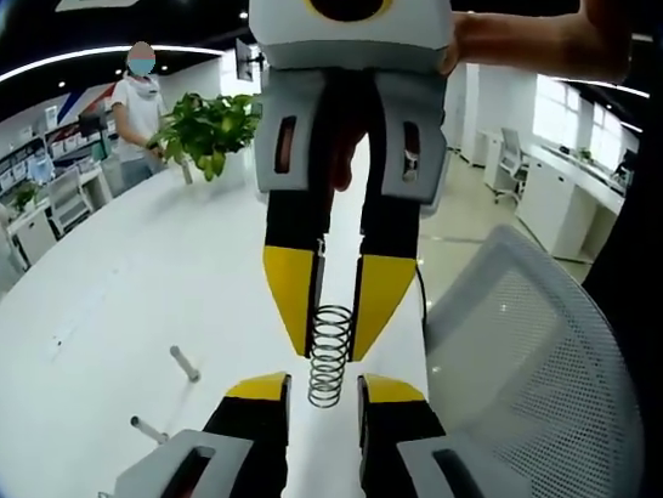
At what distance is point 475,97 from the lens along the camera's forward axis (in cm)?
340.4

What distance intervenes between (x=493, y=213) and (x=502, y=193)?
530 mm

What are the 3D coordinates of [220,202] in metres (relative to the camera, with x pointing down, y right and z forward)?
(-0.134, -0.312, 0.669)

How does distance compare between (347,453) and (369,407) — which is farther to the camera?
(347,453)

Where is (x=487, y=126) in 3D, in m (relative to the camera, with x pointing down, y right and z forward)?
(-2.185, 2.753, 3.563)

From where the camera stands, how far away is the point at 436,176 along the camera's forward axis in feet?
0.297

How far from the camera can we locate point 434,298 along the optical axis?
142.5 cm

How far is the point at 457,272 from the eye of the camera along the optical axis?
1612mm

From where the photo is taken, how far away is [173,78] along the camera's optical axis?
13.959 ft

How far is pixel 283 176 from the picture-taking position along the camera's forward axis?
96mm

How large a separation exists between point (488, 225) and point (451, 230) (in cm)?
49.5

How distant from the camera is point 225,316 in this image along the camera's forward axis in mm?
326

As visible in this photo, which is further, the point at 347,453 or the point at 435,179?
the point at 347,453

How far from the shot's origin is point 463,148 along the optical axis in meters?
4.324

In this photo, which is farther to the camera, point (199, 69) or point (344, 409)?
point (199, 69)

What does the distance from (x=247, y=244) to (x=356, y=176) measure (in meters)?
0.470

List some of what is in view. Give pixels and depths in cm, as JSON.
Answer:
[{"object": "coil", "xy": [328, 368], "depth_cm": 10.2}]

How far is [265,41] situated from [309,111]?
1.42 inches
